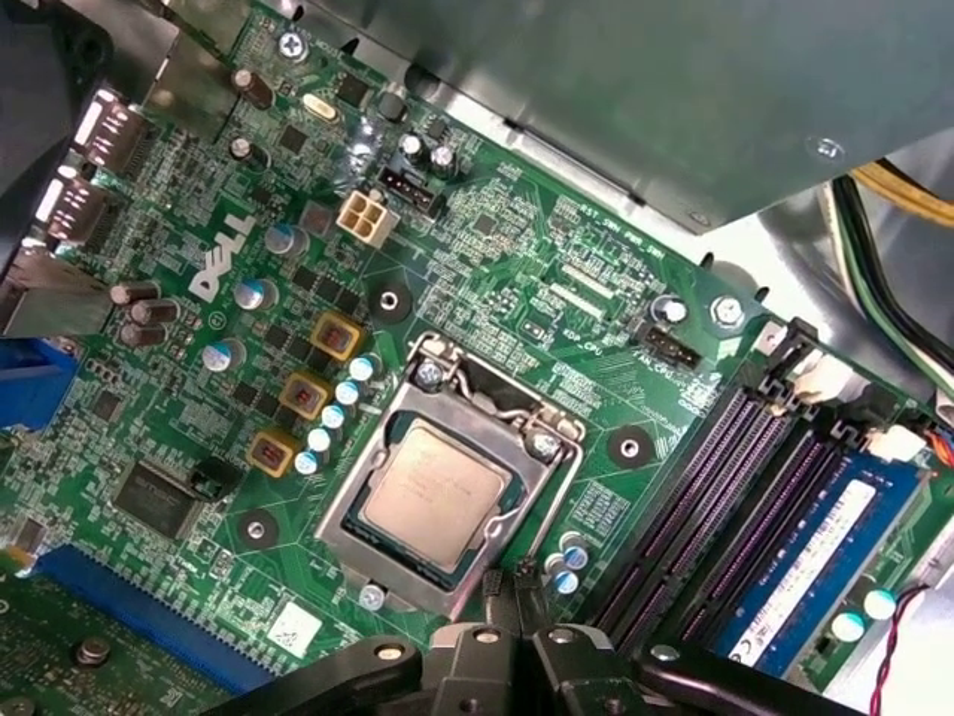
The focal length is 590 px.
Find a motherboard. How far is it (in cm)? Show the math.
Location: (389, 366)
Edge pixels: (46, 232), (812, 686)
Apparent span = sqrt((812 - 46)^2 + (686 - 232)^2) = 890 px
True span: about 24.0 cm
Distance = focal length * true span / apparent span = 590 * 24.0 / 890 = 15.9 cm
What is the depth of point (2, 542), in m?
0.171
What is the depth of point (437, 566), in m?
0.159
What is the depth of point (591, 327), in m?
0.156
